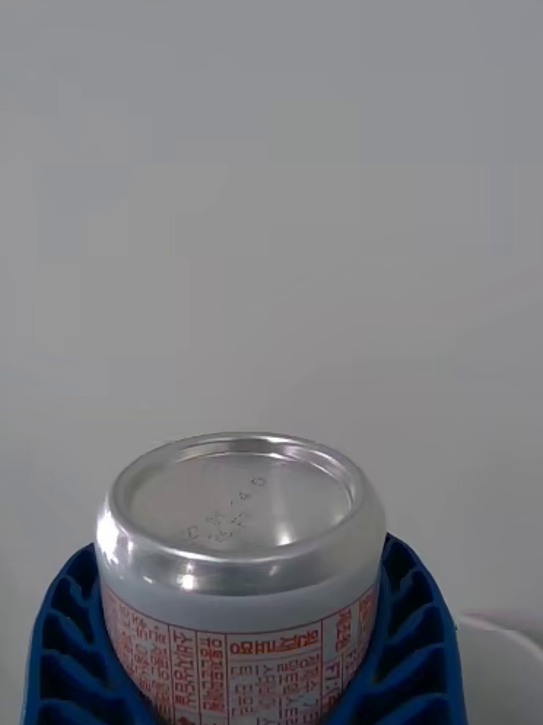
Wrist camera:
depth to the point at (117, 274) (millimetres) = 412
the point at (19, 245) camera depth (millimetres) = 437
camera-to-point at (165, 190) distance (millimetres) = 378
